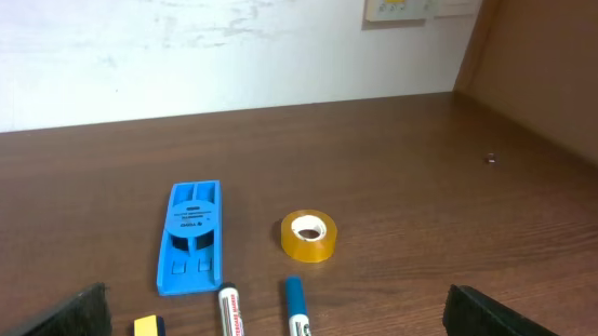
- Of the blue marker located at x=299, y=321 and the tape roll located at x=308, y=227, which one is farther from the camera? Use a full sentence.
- Of the pair the tape roll located at x=308, y=227 and the blue marker located at x=299, y=321, the one farther out is the tape roll.
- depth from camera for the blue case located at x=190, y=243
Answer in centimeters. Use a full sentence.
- The range from the camera to the blue case located at x=190, y=243 is 31.8 cm.
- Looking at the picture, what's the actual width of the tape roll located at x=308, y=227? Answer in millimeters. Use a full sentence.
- The tape roll located at x=308, y=227 measures 52 mm across.
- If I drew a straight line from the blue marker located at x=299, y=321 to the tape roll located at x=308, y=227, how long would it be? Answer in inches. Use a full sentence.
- The estimated distance from the tape roll located at x=308, y=227 to the blue marker located at x=299, y=321 is 4.4 in.
